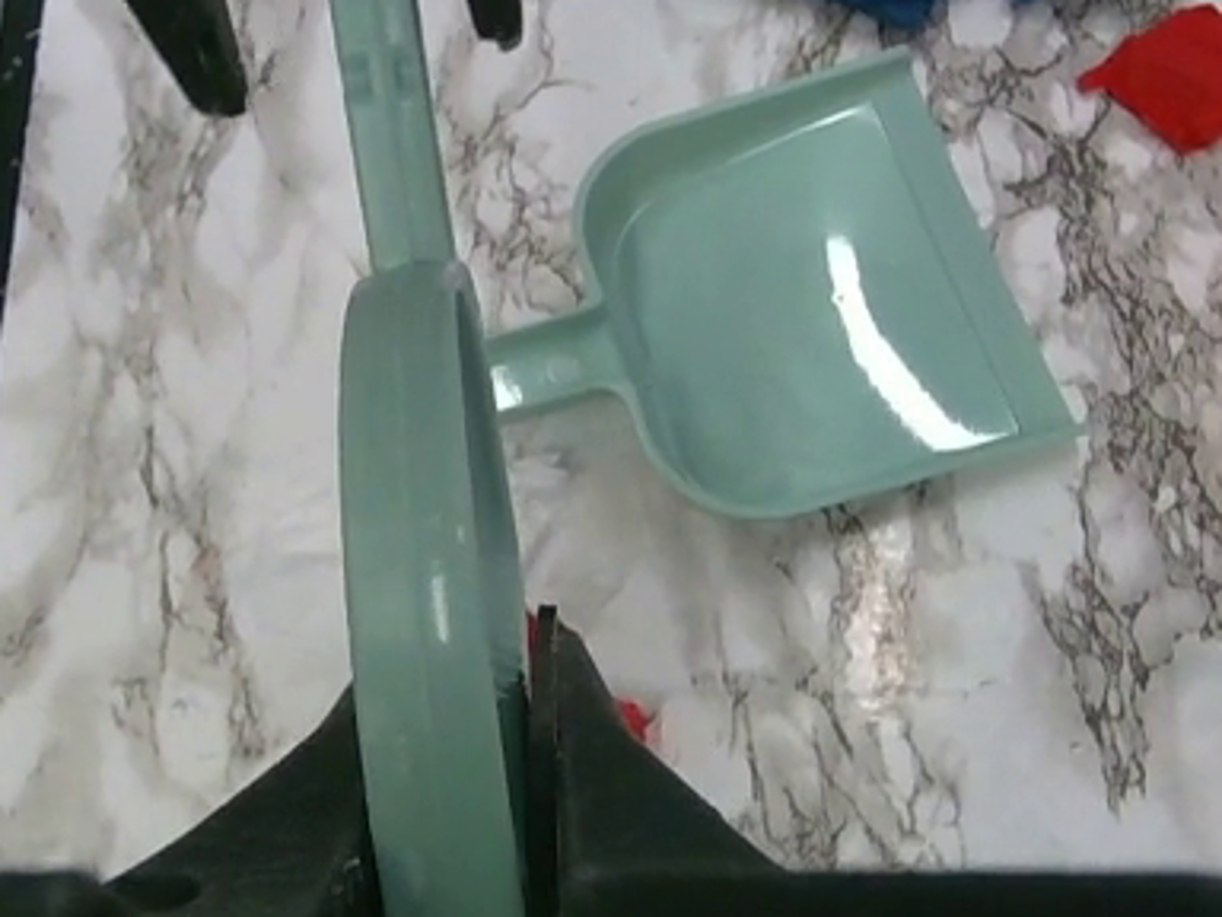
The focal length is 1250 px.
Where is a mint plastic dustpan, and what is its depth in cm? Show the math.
Pixel: (806, 329)
Edge pixels: (695, 113), (812, 507)
Size in the image = sqrt((812 - 695)**2 + (507 - 113)**2) = 411 px
Actual size ~ 13.3 cm
Depth = focal length * actual size / size in the image = 1250 * 13.3 / 411 = 40.5 cm
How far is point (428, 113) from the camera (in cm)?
12.6
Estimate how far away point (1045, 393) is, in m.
0.380
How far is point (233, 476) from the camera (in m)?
0.434
